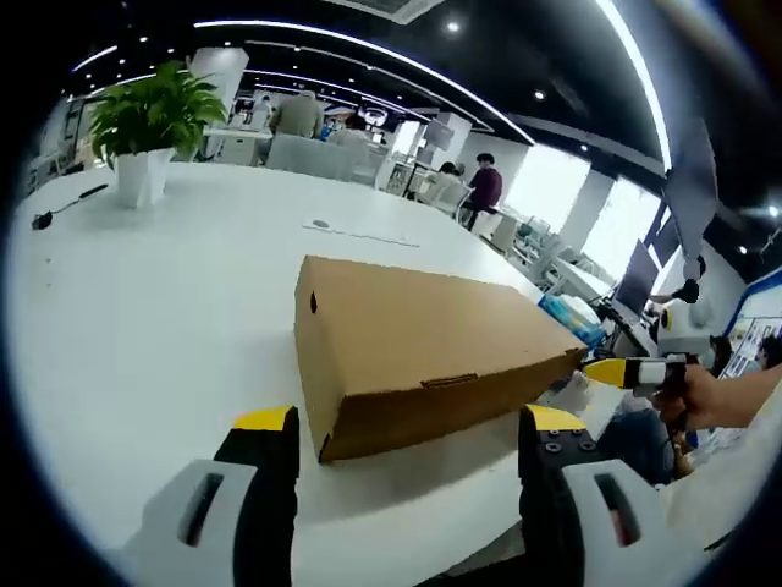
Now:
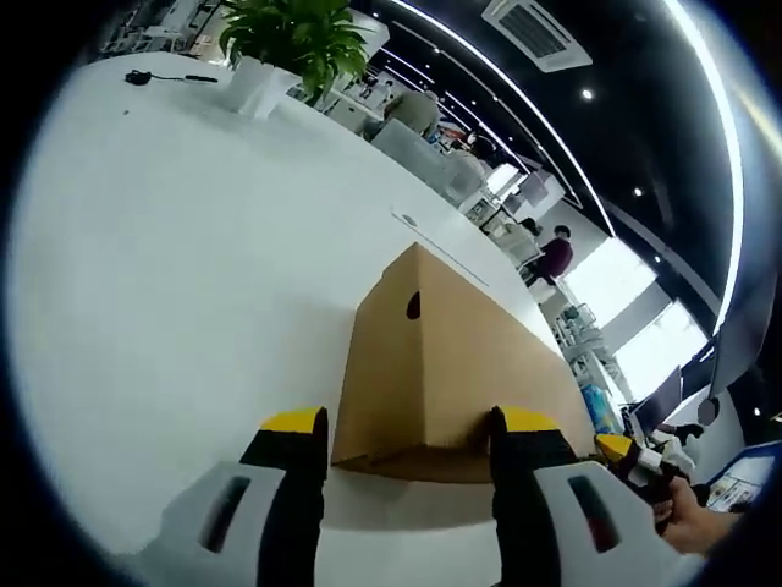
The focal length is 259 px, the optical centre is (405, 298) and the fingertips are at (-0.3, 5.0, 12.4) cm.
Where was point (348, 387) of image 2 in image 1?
[306, 387]
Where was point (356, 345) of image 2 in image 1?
[300, 355]
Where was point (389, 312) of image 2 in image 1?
[306, 315]
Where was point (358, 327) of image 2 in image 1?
[297, 338]
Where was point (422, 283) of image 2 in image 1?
[314, 283]
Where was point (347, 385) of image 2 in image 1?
[305, 386]
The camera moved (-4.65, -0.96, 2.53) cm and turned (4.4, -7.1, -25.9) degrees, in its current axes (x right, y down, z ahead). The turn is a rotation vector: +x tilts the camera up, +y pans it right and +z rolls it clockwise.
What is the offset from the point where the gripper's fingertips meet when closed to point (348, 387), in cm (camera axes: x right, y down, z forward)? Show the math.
In image 1: (306, 387)
Lens distortion: too large to triangulate
Depth ≈ 17.4 cm
Right of the camera ≈ -4.0 cm
Down from the camera ≈ 6.3 cm
Offset = (right, down, depth) - fingertips = (-4.0, 6.3, 17.4) - (-0.3, 5.0, 12.4) = (-3.7, 1.3, 5.0) cm
If I closed now, would that point be between the fingertips? no
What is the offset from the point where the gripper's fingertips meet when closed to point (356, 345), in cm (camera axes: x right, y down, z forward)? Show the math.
In image 1: (300, 355)
Lens distortion: too large to triangulate
Depth ≈ 20.3 cm
Right of the camera = (x - centre x) · depth / focal length = (356 - 405) · 20.3 / 259 = -3.8 cm
Down from the camera = (y - centre y) · depth / focal length = (345 - 298) · 20.3 / 259 = 3.7 cm
Offset = (right, down, depth) - fingertips = (-3.8, 3.7, 20.3) - (-0.3, 5.0, 12.4) = (-3.5, -1.3, 7.9) cm
If I closed now, would that point be between the fingertips? no
